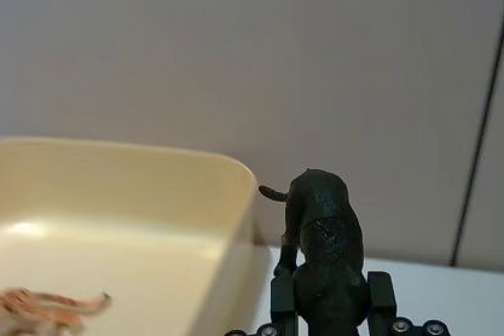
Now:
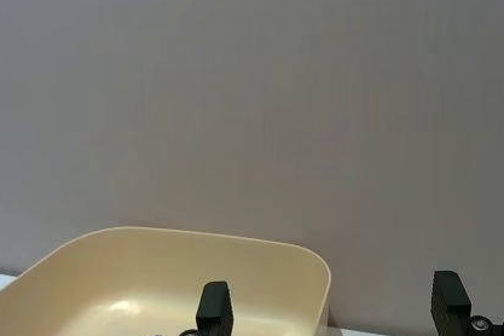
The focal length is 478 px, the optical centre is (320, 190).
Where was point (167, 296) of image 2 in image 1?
[78, 217]
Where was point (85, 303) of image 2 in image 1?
out of view
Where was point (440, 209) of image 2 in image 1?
[370, 112]
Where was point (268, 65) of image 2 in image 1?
out of view
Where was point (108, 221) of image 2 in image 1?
[4, 134]
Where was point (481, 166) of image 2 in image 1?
[413, 62]
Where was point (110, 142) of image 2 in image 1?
out of view
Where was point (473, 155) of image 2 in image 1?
[404, 49]
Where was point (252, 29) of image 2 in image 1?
out of view
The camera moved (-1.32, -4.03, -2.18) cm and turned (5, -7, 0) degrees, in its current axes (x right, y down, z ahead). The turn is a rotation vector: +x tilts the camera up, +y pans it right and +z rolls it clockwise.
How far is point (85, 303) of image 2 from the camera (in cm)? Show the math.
Match in image 1: out of view, so can't triangulate
Depth ≈ 43.0 cm
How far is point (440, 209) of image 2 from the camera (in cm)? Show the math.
Match in image 1: (370, 112)
Lens distortion: small
Without the rotation = (370, 112) rotated by (-5, 7, 0) degrees = (429, 153)
Disparity in y = 153 - 209 = -56 px
Pixels from centre = 153 - 190 = -37 px
Depth = (focal length · move down - pixels from centre · move ahead) / disparity = (478 · (-4.03) - (-37) · (-2.18)) / (-56) = (-1926.34 - 80.66) / (-56) = -2007 / (-56) = 35.8 cm
